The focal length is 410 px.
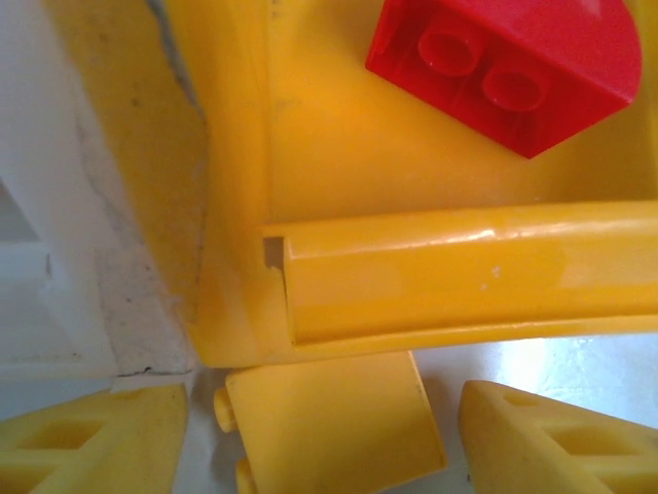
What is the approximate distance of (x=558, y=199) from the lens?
10.0 centimetres

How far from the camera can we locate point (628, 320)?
6.8 cm

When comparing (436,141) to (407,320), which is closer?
(407,320)

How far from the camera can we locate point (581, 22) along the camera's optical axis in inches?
2.74

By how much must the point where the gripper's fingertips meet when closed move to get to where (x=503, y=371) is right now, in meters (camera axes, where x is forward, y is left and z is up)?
(0.005, -0.044, 0.005)

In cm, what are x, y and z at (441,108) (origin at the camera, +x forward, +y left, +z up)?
(9.8, -2.9, 3.4)

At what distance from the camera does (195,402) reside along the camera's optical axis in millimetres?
95

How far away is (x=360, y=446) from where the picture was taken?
8.1 cm

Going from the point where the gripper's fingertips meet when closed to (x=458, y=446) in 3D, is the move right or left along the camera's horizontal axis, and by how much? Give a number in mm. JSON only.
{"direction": "right", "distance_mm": 32}

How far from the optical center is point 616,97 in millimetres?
69

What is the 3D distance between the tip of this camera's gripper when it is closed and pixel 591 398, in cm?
6.6

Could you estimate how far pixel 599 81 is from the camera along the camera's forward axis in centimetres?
6.9

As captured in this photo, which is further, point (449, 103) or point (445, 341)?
point (449, 103)

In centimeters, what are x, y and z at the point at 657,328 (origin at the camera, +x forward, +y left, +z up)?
(6.9, -5.8, -1.4)

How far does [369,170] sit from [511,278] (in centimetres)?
4.6

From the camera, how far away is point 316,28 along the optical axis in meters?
0.10

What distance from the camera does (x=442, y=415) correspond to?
9.7cm

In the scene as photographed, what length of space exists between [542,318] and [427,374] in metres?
0.04

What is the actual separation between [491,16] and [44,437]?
10.5 cm

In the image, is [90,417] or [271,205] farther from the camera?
[271,205]

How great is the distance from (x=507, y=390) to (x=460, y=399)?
0.02 meters

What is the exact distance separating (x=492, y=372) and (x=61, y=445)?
0.304ft

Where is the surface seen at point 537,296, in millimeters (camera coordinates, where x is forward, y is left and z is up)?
(66, -35, -8)
